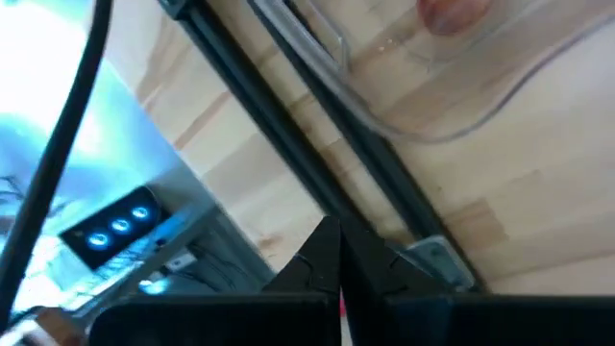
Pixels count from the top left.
What is the depth value of pixel (283, 31)?
A: 0.406m B: 0.219m
Answer:
B
What's the front-to-back distance from pixel (537, 111) to pixel (111, 128), relative to the camera?
A: 3.352m B: 1.334m C: 0.842m D: 2.115m
Answer:
B
Less than 0.6m from the camera: is that where pixel (242, 69) is?
A: No B: Yes
Answer:
B
